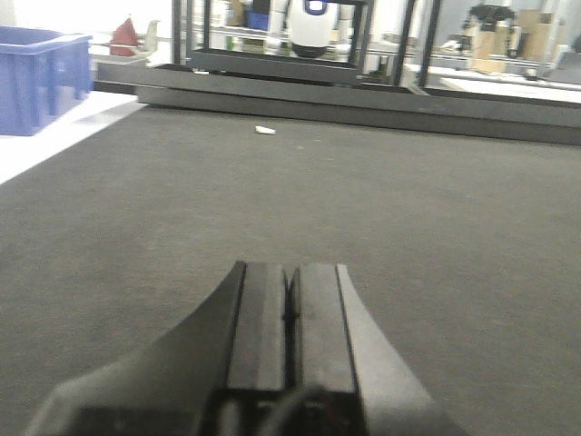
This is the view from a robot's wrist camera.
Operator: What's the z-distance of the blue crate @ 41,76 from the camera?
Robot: About 80.7cm.
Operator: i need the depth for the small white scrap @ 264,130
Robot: About 86.2cm.
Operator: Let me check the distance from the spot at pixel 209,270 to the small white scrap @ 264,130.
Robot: About 50.8cm.
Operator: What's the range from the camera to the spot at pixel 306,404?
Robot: About 7.3cm.
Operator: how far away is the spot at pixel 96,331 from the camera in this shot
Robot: About 30.7cm.
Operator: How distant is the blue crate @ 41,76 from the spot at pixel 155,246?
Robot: About 55.7cm.
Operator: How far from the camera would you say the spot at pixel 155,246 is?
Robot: About 42.4cm.
